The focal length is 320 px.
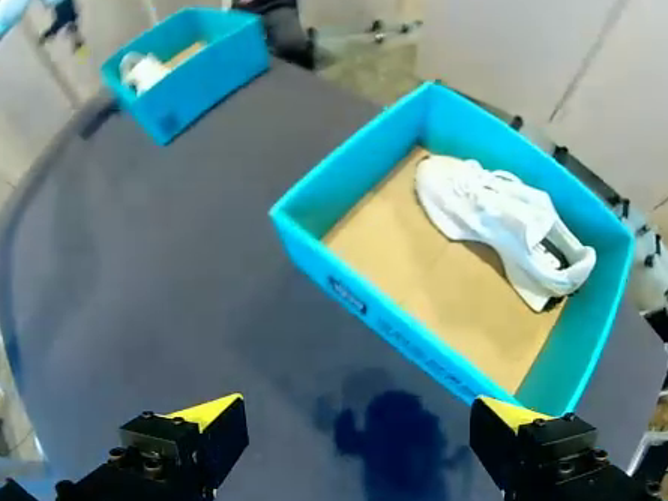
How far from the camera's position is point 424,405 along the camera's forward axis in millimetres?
357

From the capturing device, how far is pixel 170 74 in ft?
1.547

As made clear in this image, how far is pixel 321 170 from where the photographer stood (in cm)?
33.9

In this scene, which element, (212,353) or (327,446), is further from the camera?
(212,353)

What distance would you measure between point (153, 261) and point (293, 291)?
25.2cm

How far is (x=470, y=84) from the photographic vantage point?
1.501 m

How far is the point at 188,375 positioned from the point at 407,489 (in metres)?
0.338

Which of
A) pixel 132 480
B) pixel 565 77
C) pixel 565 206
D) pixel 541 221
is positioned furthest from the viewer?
pixel 565 77

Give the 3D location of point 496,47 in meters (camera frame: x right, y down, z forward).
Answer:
(0.767, -1.050, 1.189)

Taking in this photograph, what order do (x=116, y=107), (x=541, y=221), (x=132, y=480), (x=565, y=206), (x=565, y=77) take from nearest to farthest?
(x=132, y=480)
(x=541, y=221)
(x=565, y=206)
(x=116, y=107)
(x=565, y=77)

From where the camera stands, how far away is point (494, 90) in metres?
1.425

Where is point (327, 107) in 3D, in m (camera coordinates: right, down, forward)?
(-0.016, -0.283, 0.579)

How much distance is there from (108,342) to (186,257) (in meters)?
0.206

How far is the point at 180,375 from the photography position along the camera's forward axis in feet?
1.283

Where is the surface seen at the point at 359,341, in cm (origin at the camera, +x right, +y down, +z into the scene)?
(3.3, 11.8, 39.8)

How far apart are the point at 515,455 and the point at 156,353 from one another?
477 millimetres

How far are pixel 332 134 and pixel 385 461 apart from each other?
0.526 meters

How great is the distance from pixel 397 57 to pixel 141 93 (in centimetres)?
193.9

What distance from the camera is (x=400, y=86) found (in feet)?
5.691

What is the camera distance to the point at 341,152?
348 mm

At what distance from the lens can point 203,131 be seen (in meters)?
0.579

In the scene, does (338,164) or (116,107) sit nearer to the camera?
(338,164)

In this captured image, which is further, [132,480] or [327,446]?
[327,446]
